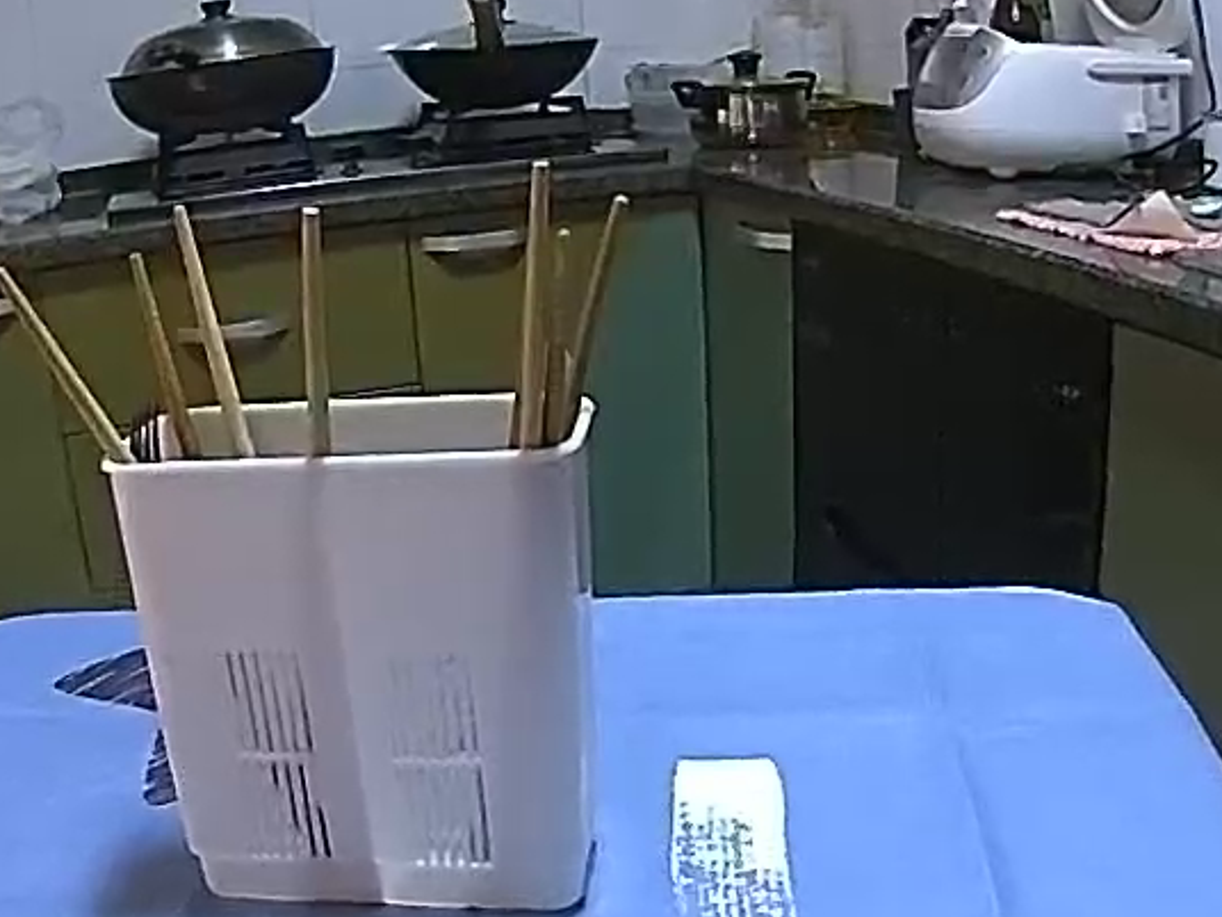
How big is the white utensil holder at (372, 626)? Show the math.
Actual size ≈ 16.4 cm
Edge pixels: (348, 400), (348, 899)
Size in the image = 899 - 400 = 499 px
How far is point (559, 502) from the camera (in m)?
0.395
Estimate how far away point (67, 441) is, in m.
1.738
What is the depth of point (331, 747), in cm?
43.5
